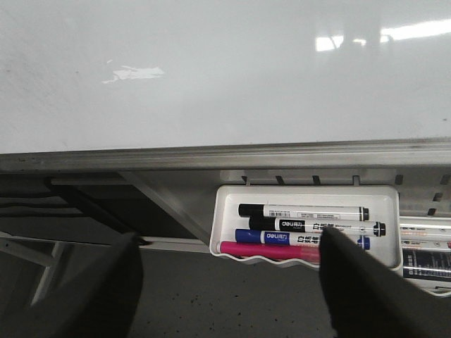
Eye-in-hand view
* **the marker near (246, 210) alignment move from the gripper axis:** 2.6 centimeters right / 12.9 centimeters down.
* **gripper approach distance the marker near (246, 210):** 26.6 centimeters.
